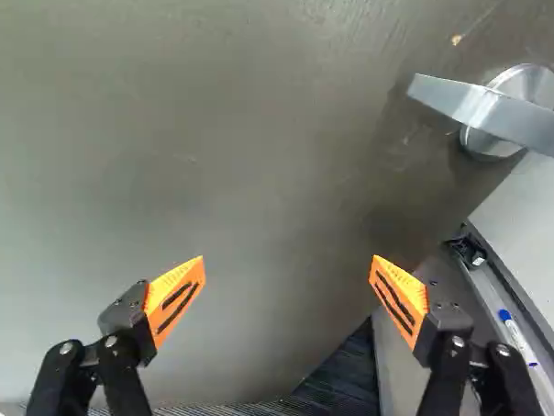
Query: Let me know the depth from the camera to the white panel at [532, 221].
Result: 0.515 metres
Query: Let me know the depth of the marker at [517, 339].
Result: 0.422 metres
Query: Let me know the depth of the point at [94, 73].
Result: 0.169 metres
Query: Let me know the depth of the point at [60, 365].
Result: 0.092 metres
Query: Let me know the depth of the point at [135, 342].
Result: 0.107 metres
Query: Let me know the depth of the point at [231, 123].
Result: 0.199 metres
